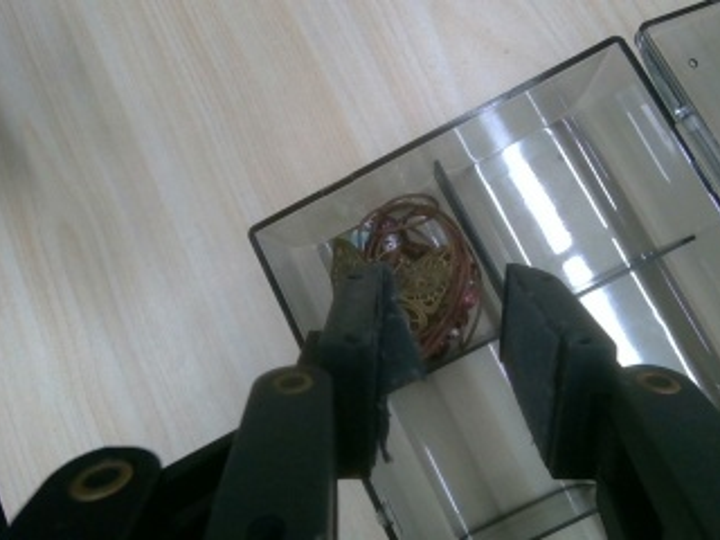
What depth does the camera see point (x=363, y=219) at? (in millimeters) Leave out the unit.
181
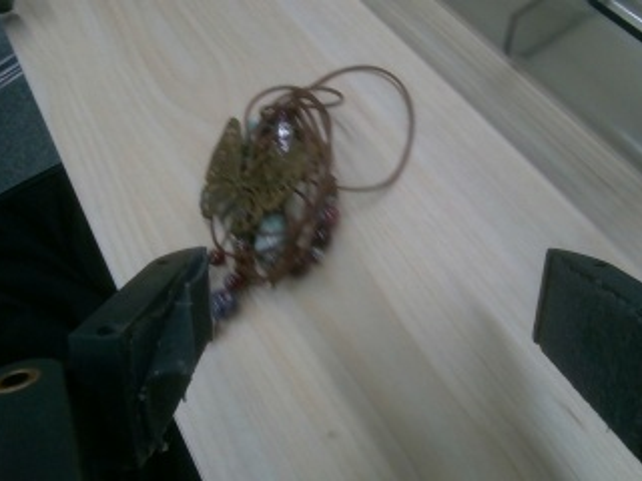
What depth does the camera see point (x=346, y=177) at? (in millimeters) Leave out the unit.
150
